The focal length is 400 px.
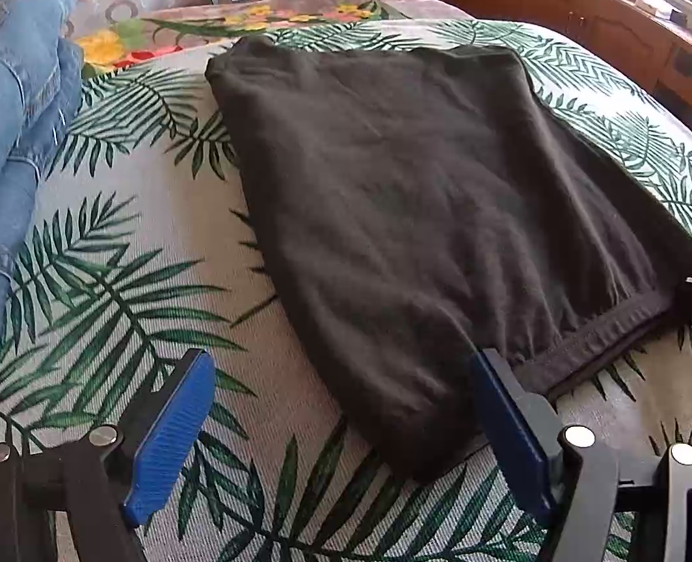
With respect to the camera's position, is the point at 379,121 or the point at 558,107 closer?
the point at 379,121

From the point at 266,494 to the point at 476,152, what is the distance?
178 millimetres

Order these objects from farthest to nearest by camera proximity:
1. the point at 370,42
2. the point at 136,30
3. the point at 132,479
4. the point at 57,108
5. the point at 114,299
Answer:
the point at 136,30 > the point at 370,42 > the point at 57,108 > the point at 114,299 > the point at 132,479

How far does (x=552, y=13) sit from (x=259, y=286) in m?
1.592

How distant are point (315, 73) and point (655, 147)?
0.875 ft

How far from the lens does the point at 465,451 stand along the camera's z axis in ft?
0.359

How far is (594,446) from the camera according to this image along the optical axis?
2.63 inches

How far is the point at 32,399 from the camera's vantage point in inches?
4.49

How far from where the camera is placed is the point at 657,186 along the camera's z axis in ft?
0.669

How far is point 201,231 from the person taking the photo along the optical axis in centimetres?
16.5

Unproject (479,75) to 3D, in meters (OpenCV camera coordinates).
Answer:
(0.090, -0.137, 0.234)

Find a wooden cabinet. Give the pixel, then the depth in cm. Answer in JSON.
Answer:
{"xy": [576, 0], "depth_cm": 98.5}

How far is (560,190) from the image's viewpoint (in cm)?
16.6

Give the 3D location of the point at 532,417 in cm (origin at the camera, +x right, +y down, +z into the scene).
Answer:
(4.2, 3.1, 8.0)

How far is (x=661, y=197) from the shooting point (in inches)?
7.75

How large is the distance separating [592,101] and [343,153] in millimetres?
242

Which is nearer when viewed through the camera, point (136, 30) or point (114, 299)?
point (114, 299)

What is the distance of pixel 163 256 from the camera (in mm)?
156
